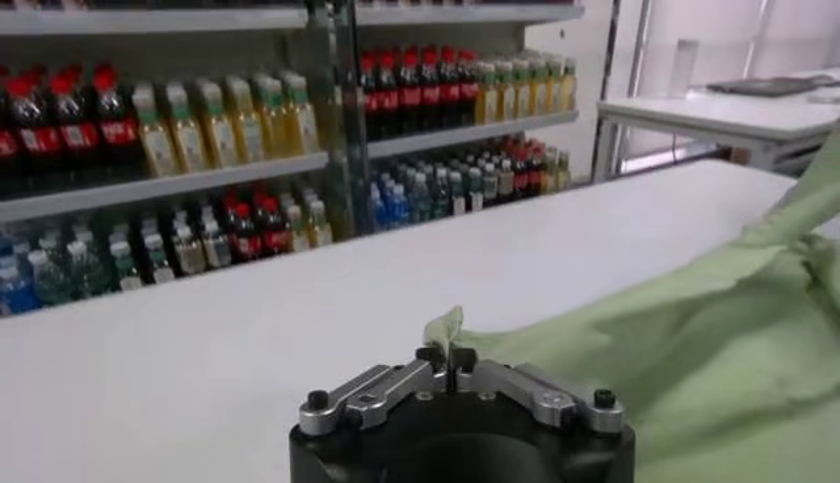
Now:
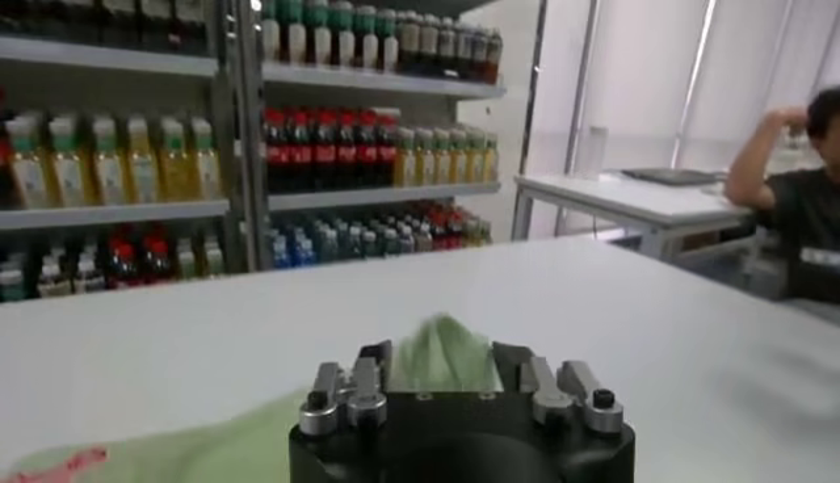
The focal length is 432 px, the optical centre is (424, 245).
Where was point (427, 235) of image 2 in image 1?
[509, 171]
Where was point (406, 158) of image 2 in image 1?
[487, 93]
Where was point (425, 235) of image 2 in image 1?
[507, 171]
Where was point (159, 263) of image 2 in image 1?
[271, 218]
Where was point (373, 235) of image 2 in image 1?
[458, 175]
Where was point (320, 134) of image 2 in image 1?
[406, 77]
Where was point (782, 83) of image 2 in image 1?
out of view
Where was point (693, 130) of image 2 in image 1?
[771, 31]
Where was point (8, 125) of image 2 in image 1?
[134, 99]
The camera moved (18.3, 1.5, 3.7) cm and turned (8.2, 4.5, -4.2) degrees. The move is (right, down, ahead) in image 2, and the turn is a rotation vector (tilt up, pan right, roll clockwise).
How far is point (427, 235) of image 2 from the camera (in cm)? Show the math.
Match in image 1: (509, 171)
Lens distortion: small
Corrected for the turn = (509, 171) rotated by (-8.2, -4.5, 4.2) degrees = (476, 239)
Disparity in x = 476 - 427 = 49 px
Pixels from centre = 476 - 424 = 52 px
Depth = (focal length * move right - pixels from centre * move ahead) / disparity = (432 * 18.3 - 52 * 3.7) / 49 = (7905.6 - 192.4) / 49 = 7713.2 / 49 = 157.4 cm
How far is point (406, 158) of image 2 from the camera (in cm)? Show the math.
Match in image 1: (487, 93)
Lens distortion: small
Corrected for the turn = (487, 93) rotated by (-8.2, -4.5, 4.2) degrees = (459, 164)
Disparity in x = 459 - 406 = 53 px
Pixels from centre = 459 - 424 = 35 px
Depth = (focal length * move right - pixels from centre * move ahead) / disparity = (432 * 18.3 - 35 * 3.7) / 53 = (7905.6 - 129.5) / 53 = 7776.1 / 53 = 146.7 cm
